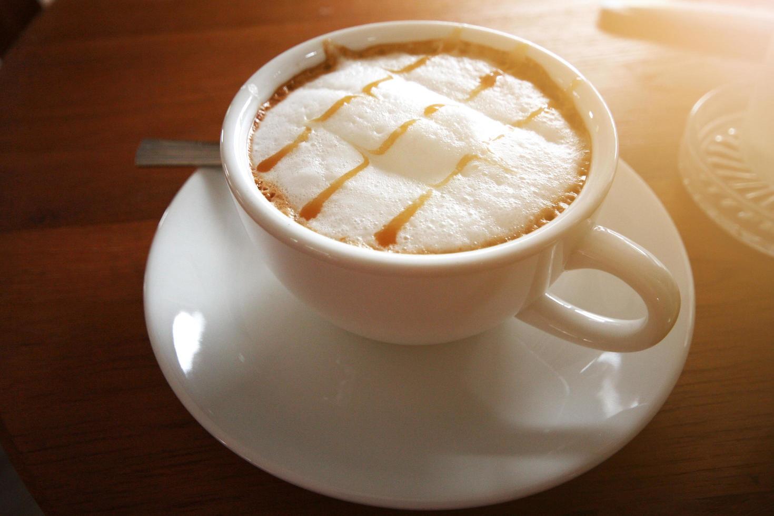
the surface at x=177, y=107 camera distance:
0.318 m
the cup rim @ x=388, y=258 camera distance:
0.186 m
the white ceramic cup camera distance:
0.186 m
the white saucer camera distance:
0.212 m
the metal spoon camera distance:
0.272 m
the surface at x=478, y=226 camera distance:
0.199 m
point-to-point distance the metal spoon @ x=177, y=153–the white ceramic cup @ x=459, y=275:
0.128 m
